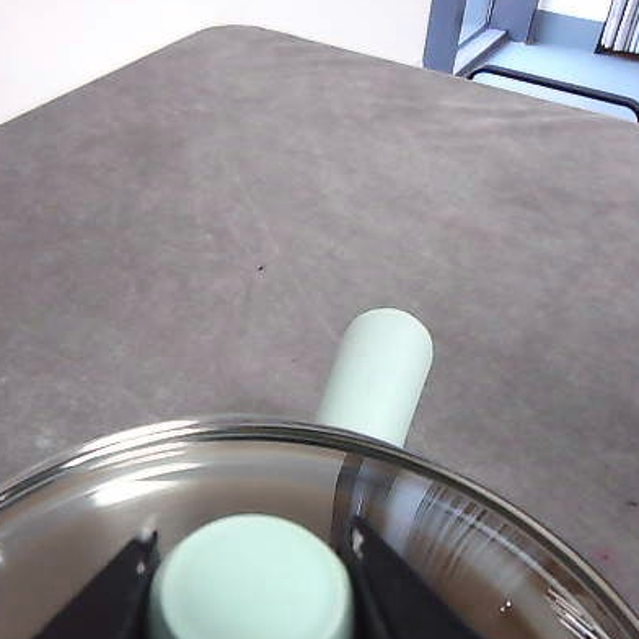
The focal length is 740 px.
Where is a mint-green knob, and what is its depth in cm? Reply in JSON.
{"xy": [251, 594], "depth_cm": 9.1}
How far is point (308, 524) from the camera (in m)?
0.151
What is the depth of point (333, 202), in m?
0.543
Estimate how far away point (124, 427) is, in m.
0.377
